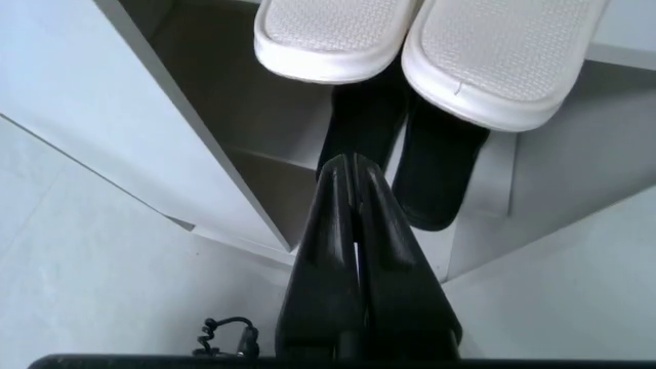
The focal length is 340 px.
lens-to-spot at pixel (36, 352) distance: 669 mm
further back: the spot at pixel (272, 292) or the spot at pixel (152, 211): The spot at pixel (152, 211)
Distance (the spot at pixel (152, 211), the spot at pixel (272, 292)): 374 mm
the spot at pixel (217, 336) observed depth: 671 mm
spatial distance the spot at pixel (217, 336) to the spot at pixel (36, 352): 367 mm
